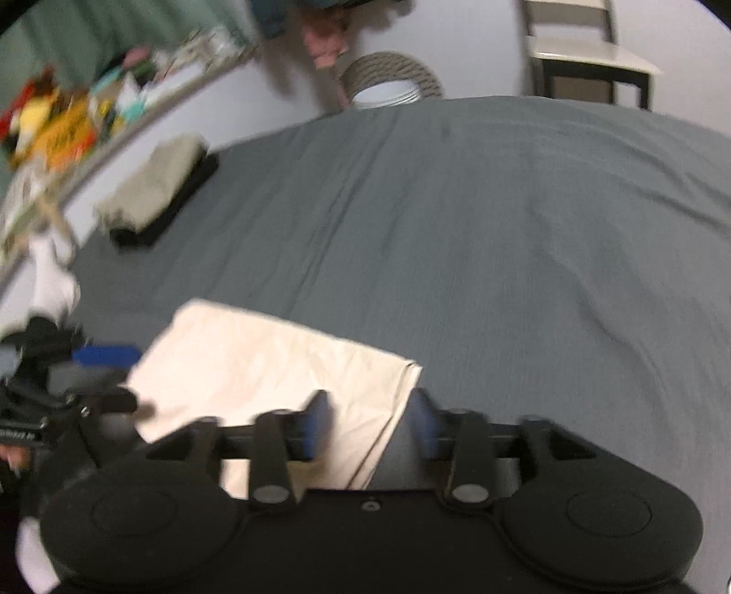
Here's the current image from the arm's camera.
More than 50 cm between the camera and the point at (304, 396)? Return a boolean.
False

Could you tell me how far apart the point at (251, 83) and the point at (212, 378) really are (cm)?
129.9 cm.

Would you say the point at (283, 358) or the point at (389, 464) is farther from the camera?
The point at (283, 358).

Estimate the distance that separates the point at (389, 464) and the point at (304, 396). (in cm)
6.6 cm.

Say the depth of the point at (251, 83). (in cm)
103.2 cm.

